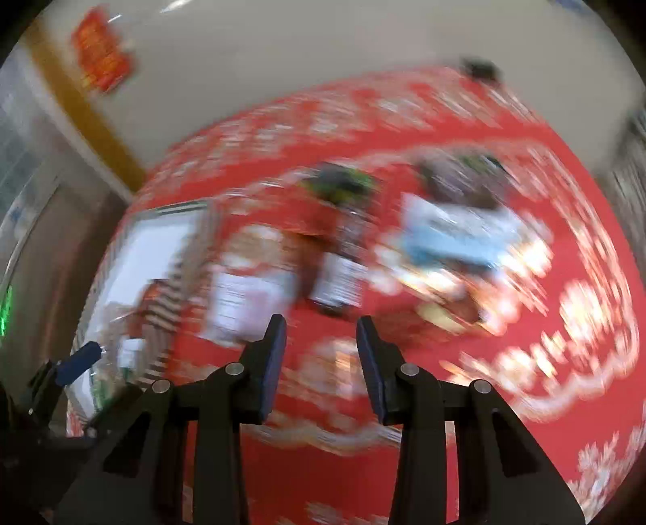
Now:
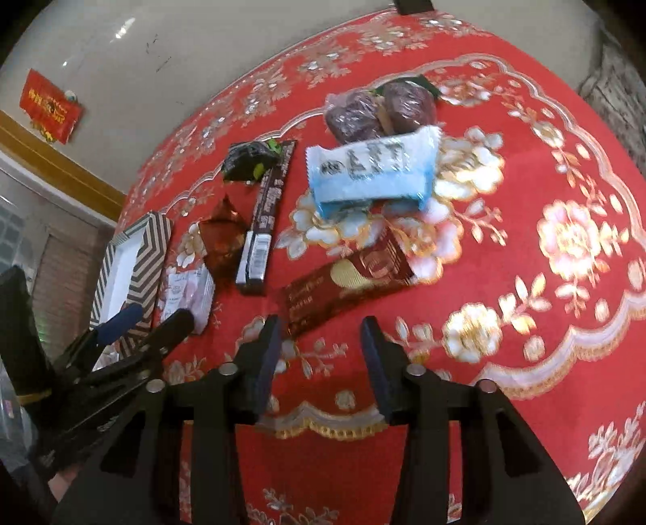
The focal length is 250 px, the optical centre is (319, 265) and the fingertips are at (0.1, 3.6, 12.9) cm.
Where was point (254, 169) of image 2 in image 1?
[337, 194]
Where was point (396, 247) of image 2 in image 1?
[470, 299]
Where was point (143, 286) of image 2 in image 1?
[184, 276]
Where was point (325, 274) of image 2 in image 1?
[413, 310]
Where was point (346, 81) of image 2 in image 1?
[426, 135]
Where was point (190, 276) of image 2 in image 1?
[259, 283]
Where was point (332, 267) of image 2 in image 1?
[419, 307]
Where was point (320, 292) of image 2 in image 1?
[405, 326]
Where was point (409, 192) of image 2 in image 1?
[489, 260]
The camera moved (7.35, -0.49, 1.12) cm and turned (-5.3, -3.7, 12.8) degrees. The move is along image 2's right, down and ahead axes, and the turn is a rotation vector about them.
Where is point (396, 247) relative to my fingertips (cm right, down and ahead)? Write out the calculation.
In image 1: (470, 299)
Lens distortion: too large to triangulate
Depth by eye ≈ 12.7 cm
Right of the camera ≈ 4.1 cm
Down from the camera ≈ -0.9 cm
Offset = (right, down, depth) − fingertips = (4.1, -0.9, 12.7) − (0.1, 3.6, 12.9) = (4.0, -4.5, -0.2) cm
Would the fingertips close on that exact spot? no
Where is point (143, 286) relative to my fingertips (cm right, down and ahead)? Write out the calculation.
In image 1: (184, 276)
Lens distortion: too large to triangulate
Depth by eye ≈ 22.3 cm
Right of the camera ≈ -19.3 cm
Down from the camera ≈ 2.3 cm
Offset = (right, down, depth) − fingertips = (-19.3, 2.3, 22.3) − (0.1, 3.6, 12.9) = (-19.4, -1.3, 9.4) cm
Would the fingertips close on that exact spot? no
